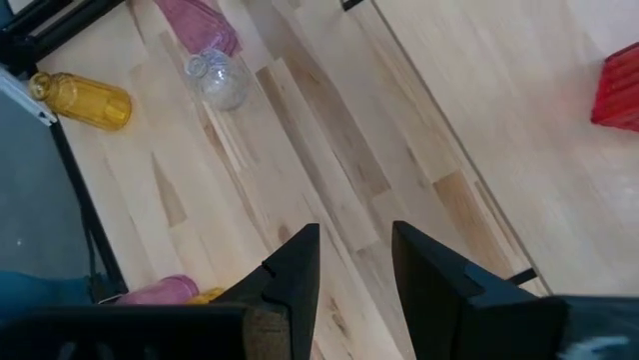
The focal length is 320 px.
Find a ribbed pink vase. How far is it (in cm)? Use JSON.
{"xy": [174, 290], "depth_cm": 42.4}
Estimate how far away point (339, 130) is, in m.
0.425
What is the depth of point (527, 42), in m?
0.251
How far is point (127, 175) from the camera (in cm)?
48.2
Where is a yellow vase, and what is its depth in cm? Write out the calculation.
Position in the image: (83, 99)
Endpoints: (73, 118), (86, 79)
Apparent size = √((86 - 73)² + (118 - 79)²) = 41 px
Physical size ≈ 5.5 cm
Depth = focal length · physical size / apparent size = 320 · 5.5 / 41 = 42.9 cm
